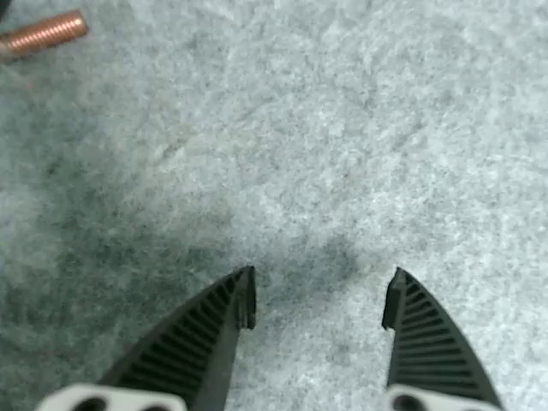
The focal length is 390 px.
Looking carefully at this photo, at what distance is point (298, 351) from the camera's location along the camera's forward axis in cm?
13.0

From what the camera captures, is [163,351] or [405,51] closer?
[163,351]

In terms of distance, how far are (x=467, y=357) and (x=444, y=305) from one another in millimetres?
52

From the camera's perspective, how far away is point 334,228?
5.41 inches

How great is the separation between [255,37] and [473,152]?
0.092 metres

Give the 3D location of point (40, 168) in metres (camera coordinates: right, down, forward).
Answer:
(-0.085, -0.013, 0.135)

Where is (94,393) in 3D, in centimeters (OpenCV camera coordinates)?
(-3.4, 3.4, 7.0)

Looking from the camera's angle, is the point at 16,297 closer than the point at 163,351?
No

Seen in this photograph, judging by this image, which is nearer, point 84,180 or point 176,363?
point 176,363

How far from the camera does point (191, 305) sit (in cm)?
10.3

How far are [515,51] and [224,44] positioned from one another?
11.3 cm

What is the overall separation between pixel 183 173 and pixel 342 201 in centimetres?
5.8

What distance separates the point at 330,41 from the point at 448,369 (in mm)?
118

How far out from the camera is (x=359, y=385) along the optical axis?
0.130 meters

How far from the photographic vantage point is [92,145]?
0.137 m

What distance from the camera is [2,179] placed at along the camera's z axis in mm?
134

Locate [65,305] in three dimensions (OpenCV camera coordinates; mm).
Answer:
(-73, 33, 129)

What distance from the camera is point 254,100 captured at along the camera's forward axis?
14.2 centimetres

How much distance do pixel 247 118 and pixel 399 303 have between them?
0.269 ft

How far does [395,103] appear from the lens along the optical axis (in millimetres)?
145

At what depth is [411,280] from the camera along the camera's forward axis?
114mm
